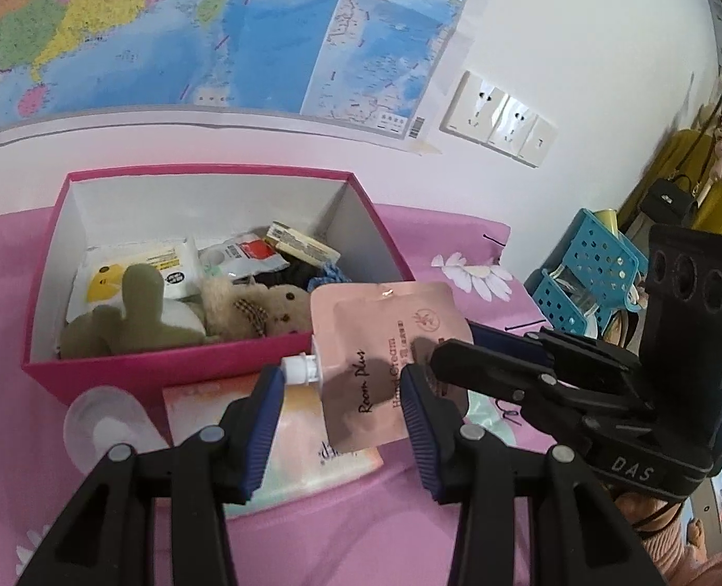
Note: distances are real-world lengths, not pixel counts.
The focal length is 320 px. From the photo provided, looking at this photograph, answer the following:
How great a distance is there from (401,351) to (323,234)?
268 millimetres

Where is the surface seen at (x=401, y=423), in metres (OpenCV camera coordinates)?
(0.018, 0.055, 0.127)

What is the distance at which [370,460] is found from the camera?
0.186m

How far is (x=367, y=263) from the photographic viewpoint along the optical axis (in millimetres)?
305

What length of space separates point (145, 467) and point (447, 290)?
0.460 feet

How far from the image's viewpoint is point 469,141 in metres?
0.387

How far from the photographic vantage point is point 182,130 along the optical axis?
0.777 ft

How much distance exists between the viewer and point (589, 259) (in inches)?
27.03

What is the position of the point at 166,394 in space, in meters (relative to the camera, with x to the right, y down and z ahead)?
(-0.118, 0.063, 0.162)

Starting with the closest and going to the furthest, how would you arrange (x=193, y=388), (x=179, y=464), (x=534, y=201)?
(x=179, y=464) → (x=193, y=388) → (x=534, y=201)

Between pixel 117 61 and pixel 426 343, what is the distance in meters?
0.314

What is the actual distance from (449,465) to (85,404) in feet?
0.451

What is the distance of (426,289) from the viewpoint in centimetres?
14.8

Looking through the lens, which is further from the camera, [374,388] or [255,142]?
[255,142]

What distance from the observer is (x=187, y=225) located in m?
0.280

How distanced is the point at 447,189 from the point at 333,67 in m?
0.255

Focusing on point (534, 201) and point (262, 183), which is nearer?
point (262, 183)

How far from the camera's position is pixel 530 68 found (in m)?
0.313

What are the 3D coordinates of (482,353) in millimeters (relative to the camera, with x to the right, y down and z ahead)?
(49, 24, 120)

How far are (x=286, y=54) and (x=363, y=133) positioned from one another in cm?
12.8

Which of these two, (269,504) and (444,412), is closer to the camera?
(444,412)

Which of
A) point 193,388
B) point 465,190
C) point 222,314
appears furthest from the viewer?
point 465,190

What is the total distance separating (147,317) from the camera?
15.1cm
